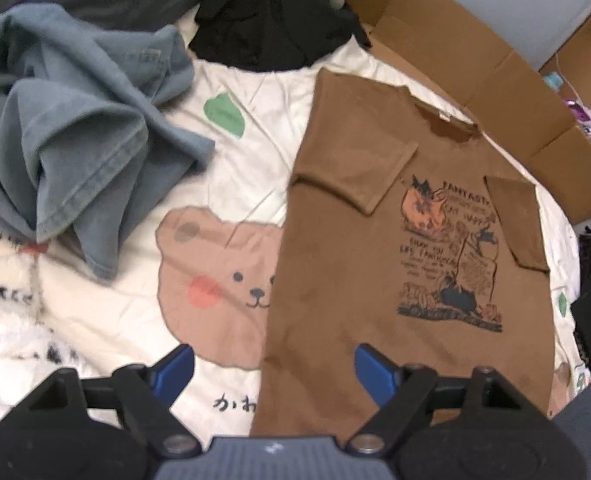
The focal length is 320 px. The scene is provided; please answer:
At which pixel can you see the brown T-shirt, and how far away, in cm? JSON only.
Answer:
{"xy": [364, 281], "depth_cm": 38.0}

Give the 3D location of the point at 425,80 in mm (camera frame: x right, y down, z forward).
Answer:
(324, -403, 685)

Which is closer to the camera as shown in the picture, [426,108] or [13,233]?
[13,233]

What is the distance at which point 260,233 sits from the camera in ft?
1.214

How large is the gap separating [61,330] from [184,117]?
1.009 ft

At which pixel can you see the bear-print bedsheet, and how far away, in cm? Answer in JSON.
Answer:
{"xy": [139, 298], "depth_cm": 29.9}

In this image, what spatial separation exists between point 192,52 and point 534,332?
75.8 centimetres

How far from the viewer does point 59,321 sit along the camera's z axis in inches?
10.14

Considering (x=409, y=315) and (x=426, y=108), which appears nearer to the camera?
(x=409, y=315)

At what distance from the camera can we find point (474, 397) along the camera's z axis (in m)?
0.073

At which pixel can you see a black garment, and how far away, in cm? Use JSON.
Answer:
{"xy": [273, 26], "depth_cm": 45.0}

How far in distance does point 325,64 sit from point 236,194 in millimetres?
313

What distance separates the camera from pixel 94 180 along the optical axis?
240 mm

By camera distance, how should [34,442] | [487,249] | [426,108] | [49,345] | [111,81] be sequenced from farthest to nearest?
1. [426,108]
2. [487,249]
3. [111,81]
4. [49,345]
5. [34,442]

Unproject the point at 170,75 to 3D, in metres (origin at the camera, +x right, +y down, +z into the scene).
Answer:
(-0.165, -0.231, 0.378)

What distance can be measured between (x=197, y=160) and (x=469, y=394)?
374mm

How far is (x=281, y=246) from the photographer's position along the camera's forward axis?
369mm

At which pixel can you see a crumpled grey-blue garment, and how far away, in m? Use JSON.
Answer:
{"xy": [74, 142], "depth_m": 0.215}

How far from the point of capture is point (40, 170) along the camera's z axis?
22.0 cm

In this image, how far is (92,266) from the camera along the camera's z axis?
0.271 metres

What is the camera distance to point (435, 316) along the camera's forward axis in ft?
1.277
